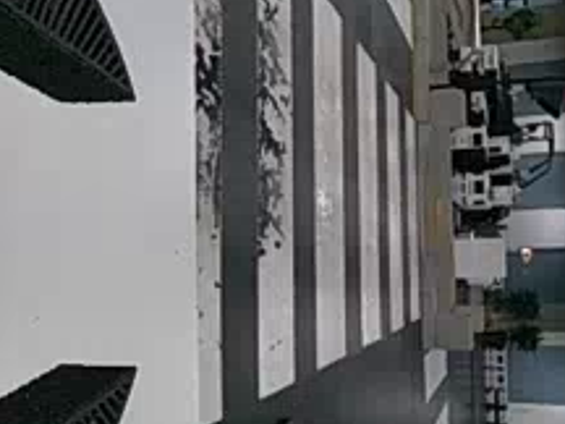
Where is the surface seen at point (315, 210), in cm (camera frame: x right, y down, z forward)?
(18.9, -0.5, 321.0)

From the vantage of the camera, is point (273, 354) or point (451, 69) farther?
point (451, 69)

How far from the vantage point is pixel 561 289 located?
13054 millimetres

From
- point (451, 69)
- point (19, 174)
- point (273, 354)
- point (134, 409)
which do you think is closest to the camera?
point (19, 174)

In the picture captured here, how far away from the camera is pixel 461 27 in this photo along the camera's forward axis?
34.361 feet

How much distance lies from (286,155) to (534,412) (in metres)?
13.185

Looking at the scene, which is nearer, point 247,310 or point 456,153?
point 247,310

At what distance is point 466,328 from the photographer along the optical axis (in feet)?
20.951

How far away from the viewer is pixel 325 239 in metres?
3.347

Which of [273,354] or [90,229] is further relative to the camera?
[273,354]

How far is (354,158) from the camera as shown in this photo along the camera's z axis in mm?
3989

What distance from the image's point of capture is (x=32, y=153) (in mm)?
433

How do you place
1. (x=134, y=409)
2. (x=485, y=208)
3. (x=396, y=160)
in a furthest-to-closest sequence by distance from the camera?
1. (x=485, y=208)
2. (x=396, y=160)
3. (x=134, y=409)

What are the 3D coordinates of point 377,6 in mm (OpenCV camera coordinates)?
(836, -1786, 4942)

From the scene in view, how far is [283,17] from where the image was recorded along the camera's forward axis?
9.532 feet

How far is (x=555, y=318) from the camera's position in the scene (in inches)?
515.47

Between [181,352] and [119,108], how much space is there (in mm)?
249

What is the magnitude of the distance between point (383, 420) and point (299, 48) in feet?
9.831

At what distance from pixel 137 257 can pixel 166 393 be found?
140 millimetres

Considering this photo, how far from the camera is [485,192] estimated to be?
884.0cm

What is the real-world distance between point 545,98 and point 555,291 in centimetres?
857.3

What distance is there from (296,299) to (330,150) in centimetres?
107.0

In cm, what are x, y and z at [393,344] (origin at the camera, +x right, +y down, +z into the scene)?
(98.6, 117.2, 493.1)
